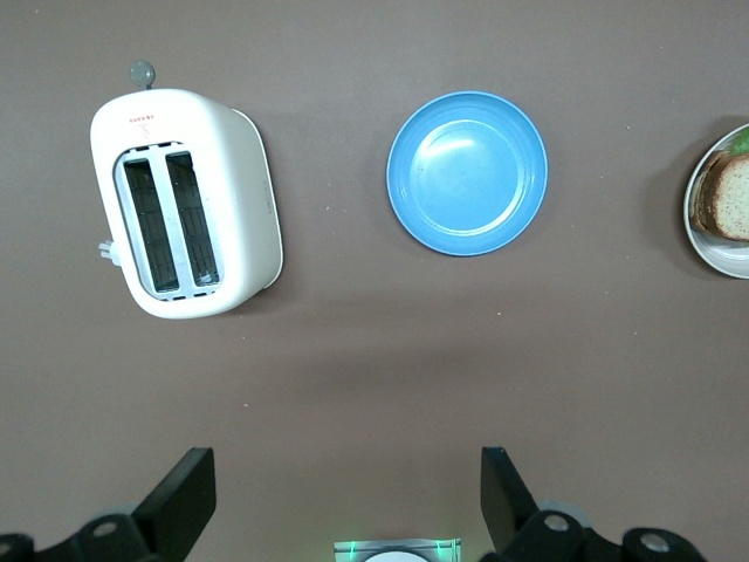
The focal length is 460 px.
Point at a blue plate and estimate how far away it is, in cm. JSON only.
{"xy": [466, 163], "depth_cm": 56.7}
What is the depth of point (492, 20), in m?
0.541
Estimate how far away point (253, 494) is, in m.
0.677
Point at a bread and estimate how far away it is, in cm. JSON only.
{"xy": [719, 204], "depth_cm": 53.5}
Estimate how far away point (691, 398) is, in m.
0.636
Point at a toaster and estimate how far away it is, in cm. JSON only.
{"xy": [180, 163], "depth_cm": 44.3}
